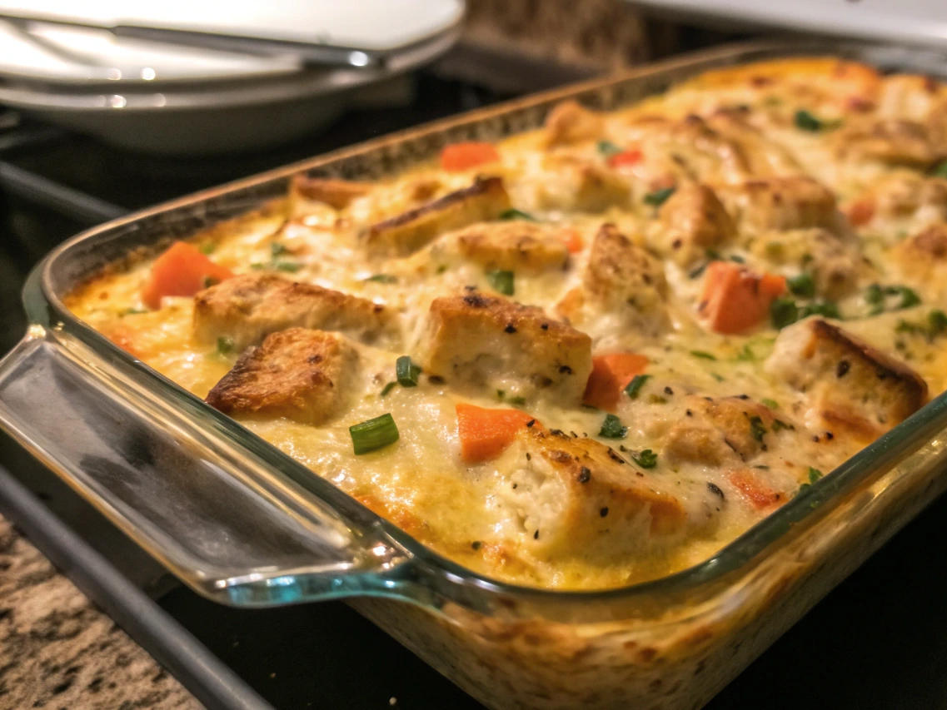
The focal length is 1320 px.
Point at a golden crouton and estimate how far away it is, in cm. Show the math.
Location: (583, 497)
Edge pixels: (497, 467), (687, 530)
Apparent span = √((687 - 497)² + (530 - 467)²) = 200 px
Physical span ≈ 4.5 cm
Depth = focal length × physical span / apparent span = 1320 × 4.5 / 200 = 29.7 cm
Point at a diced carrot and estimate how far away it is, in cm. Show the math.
Location: (181, 274)
Edge pixels: (142, 288), (223, 266)
Apparent span = √((223 - 142)² + (288 - 266)²) = 84 px
Physical span ≈ 2.5 cm
Depth = focal length × physical span / apparent span = 1320 × 2.5 / 84 = 39.3 cm
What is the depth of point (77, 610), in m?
0.33
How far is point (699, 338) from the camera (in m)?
0.38
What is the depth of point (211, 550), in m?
0.27
